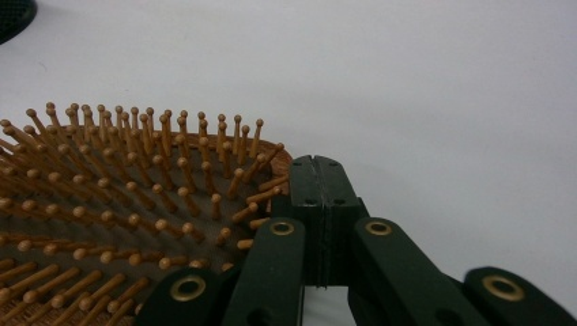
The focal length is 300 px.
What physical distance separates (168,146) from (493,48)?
7.81 inches

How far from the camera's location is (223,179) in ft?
0.33

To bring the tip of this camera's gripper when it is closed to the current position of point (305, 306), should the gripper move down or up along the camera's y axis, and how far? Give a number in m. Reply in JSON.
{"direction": "down", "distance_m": 0.046}

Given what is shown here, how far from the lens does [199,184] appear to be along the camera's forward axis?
0.328 feet

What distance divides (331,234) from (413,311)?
0.03m

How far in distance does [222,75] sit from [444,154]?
12.8 cm

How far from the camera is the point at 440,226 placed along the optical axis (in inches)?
4.83

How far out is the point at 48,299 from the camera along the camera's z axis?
0.08 meters

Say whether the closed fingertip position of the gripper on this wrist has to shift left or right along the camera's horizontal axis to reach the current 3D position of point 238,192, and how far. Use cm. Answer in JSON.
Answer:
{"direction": "left", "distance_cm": 2.5}

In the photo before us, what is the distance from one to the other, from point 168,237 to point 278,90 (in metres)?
0.11

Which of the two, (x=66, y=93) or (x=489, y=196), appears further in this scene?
(x=66, y=93)

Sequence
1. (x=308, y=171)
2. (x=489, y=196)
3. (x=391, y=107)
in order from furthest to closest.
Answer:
(x=391, y=107), (x=489, y=196), (x=308, y=171)

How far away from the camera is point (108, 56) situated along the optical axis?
18.8 cm

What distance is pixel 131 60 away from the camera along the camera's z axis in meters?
0.18

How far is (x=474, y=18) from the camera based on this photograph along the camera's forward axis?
20.0 centimetres

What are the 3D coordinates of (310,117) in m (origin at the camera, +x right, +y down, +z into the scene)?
(0.012, -0.024, 0.156)

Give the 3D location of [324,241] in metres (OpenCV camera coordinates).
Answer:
(0.009, 0.019, 0.073)

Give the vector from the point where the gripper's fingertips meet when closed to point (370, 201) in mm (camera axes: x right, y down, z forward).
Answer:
(27, 11, 17)

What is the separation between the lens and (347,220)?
72mm

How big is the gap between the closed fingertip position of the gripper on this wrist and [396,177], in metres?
0.05

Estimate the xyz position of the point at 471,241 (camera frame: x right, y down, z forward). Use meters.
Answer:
(0.074, 0.032, 0.119)

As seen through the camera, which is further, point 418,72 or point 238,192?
point 418,72

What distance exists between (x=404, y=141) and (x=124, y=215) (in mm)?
124

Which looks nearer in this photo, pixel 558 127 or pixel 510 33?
pixel 558 127

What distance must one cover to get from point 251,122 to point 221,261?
85mm

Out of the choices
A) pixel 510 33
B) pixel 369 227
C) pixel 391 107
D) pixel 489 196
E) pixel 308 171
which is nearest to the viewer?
pixel 369 227

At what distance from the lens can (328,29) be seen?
0.647 ft
